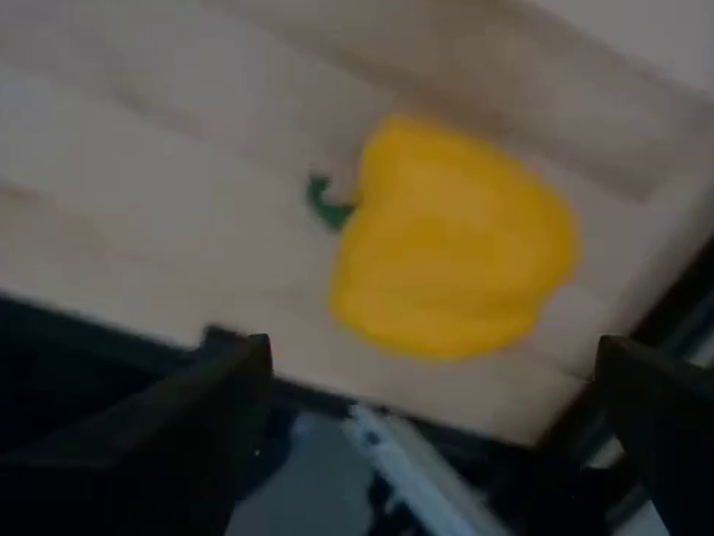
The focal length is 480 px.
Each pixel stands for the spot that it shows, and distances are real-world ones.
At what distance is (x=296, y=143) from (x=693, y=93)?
152 millimetres

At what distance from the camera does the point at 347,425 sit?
10.47 inches

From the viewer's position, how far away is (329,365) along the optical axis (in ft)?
0.82

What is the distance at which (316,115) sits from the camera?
184 millimetres

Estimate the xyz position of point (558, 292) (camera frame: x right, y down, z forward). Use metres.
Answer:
(0.095, 0.012, 0.221)

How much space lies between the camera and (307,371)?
0.25 meters

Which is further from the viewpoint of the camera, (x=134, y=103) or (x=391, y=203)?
(x=134, y=103)

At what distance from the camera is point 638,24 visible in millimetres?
161

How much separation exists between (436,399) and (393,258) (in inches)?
5.23

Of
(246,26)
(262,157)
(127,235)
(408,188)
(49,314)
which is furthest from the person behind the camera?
(49,314)

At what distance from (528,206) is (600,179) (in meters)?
0.07

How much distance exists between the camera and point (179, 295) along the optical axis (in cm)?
23.0

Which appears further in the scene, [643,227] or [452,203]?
[643,227]

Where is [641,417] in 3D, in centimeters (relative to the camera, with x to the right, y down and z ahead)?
(5.3, 2.8, 8.6)

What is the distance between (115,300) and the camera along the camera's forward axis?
232 mm

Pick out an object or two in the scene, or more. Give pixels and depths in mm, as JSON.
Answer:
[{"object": "yellow toy bell pepper", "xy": [449, 241], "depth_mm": 151}]

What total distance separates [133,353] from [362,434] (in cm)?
12.3

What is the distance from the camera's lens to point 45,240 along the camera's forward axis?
0.710 feet
